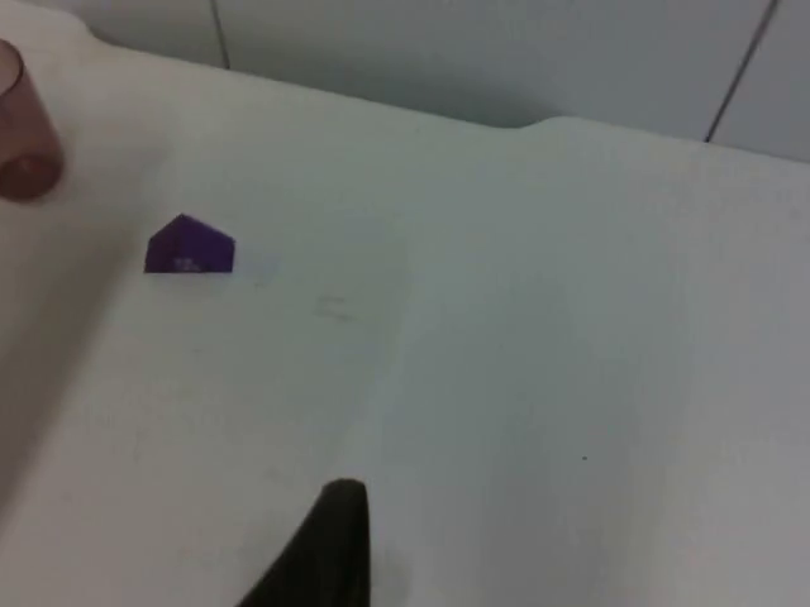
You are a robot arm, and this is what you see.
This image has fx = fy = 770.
Q: How far back from the lens is the purple block near (186, 247), in inches? Leave out the unit.
A: 20.7
Q: Give me the width of the purple block near (186, 247), please. I need it in inches. Leave out the unit.
A: 1.5
Q: What is the real-world size of the purple block near (186, 247) at its longest, in inches? Leave out the unit.
A: 2.4
